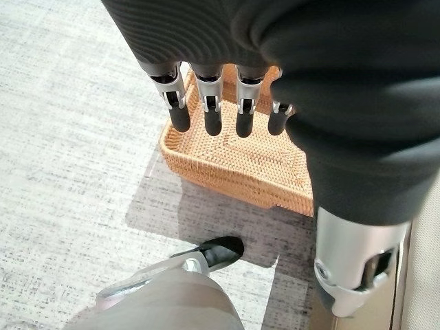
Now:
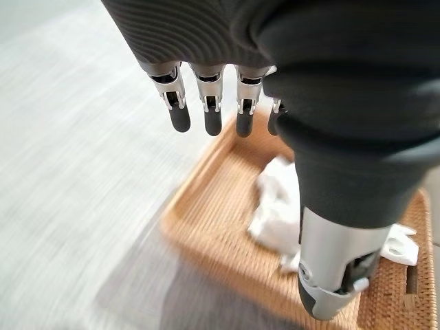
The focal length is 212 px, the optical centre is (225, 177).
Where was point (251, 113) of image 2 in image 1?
on the gripper
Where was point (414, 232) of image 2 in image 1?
hidden
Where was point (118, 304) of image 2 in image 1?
[143, 221]
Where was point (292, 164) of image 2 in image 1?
hidden
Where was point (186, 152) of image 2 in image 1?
hidden
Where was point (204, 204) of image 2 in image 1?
[189, 133]
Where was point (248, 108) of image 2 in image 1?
on the gripper
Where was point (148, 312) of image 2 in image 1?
[168, 222]
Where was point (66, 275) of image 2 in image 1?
[96, 210]
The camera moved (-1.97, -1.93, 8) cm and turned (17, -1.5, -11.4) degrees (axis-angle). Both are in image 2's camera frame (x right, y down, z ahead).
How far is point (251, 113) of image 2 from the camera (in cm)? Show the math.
Match in image 1: it moves with the camera, so can't triangulate
Estimated depth ≈ 16.0 cm
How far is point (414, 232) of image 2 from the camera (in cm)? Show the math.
Match in image 1: hidden, so can't triangulate
Estimated depth ≈ 35.1 cm
